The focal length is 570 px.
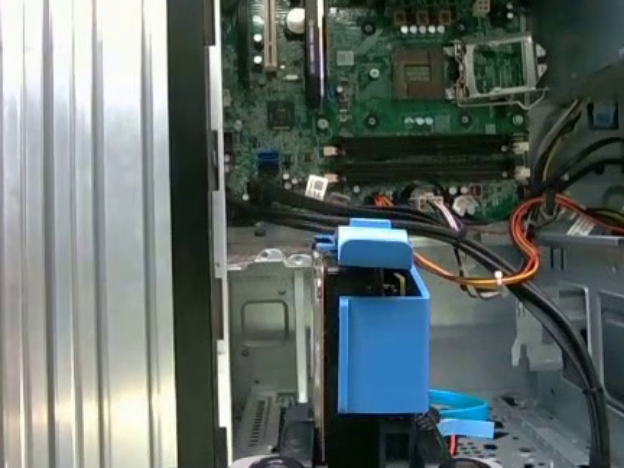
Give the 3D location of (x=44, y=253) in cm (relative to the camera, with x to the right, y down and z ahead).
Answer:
(-21.3, 1.5, 45.9)

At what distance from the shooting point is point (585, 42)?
362mm

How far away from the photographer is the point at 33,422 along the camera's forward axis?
46.3cm

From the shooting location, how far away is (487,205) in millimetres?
450

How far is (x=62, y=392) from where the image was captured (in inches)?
18.21

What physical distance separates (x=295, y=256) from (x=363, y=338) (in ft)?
0.602

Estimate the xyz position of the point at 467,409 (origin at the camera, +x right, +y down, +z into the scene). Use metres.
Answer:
(0.080, 0.090, 0.298)

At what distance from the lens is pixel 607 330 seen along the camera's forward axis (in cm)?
34.6

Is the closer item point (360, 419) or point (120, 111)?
point (360, 419)

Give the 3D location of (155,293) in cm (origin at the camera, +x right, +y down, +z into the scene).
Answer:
(-12.5, 4.7, 46.2)

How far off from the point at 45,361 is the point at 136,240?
0.391 ft

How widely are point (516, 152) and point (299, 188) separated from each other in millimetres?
173

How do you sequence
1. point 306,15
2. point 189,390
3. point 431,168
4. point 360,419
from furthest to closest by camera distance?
point 431,168 > point 306,15 > point 189,390 > point 360,419

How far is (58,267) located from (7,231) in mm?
49

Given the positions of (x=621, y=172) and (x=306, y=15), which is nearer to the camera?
(x=306, y=15)

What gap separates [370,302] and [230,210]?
1.035ft

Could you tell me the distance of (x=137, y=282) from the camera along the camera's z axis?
46.1cm

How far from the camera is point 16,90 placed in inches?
17.95

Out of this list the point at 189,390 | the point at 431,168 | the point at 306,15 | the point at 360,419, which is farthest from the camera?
the point at 431,168

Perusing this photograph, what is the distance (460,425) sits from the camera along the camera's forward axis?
279mm

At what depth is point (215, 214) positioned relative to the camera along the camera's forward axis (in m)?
0.295

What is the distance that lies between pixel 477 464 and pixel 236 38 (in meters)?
0.395

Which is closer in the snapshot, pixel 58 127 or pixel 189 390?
pixel 189 390
